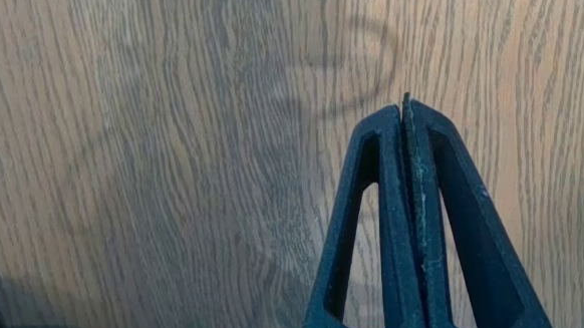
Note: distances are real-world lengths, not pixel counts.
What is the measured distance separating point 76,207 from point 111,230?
29 millimetres

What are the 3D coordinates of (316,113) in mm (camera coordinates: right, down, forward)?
(16, -34, 428)

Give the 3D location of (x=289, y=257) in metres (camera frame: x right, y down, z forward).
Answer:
(-0.002, 0.068, 0.478)

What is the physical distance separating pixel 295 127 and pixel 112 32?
13.0cm

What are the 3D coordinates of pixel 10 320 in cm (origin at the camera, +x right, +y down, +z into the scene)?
(-21.8, 12.1, 52.2)

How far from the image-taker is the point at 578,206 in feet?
1.459

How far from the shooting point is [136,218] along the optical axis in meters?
0.473

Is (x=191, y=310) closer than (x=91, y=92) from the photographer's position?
No

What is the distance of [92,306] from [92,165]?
0.122 metres

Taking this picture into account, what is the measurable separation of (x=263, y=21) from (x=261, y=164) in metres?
0.098

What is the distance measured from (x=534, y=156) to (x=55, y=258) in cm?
35.3

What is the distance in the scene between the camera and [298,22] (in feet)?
1.324

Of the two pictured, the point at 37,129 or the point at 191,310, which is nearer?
the point at 37,129

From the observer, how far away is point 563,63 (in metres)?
0.402

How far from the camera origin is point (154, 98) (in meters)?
0.432

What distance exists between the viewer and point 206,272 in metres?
0.488

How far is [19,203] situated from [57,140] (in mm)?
60

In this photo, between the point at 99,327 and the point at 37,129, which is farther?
the point at 99,327

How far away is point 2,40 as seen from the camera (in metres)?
0.424

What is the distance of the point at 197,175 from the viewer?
45.4 centimetres

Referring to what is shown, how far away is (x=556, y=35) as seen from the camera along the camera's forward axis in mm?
395
